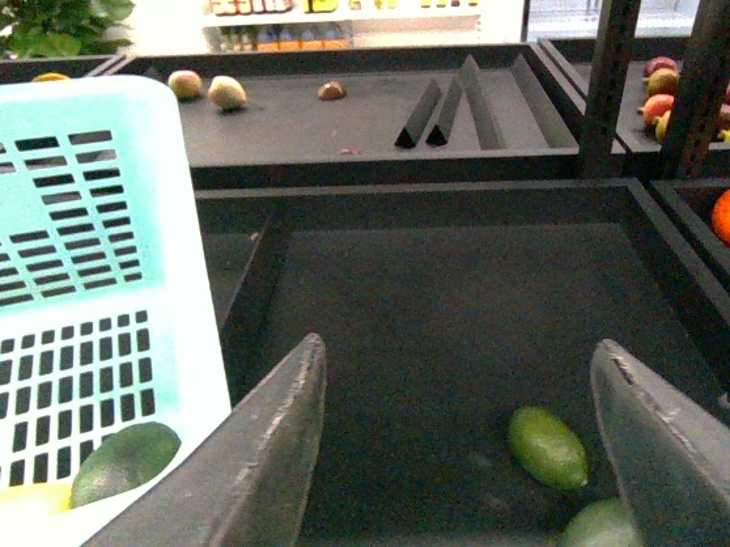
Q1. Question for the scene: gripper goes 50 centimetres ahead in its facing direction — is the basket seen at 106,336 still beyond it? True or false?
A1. false

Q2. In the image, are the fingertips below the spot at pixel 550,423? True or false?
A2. false

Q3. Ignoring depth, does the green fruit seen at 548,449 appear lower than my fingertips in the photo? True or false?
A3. true

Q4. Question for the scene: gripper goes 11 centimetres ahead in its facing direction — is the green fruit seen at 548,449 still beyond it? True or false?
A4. true

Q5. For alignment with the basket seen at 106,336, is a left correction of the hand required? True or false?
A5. true

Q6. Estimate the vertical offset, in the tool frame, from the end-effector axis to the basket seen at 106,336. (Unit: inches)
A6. down by 8.2

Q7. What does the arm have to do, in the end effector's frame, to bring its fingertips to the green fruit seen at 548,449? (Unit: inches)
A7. right by 4.5, down by 13.3 and forward by 9.5

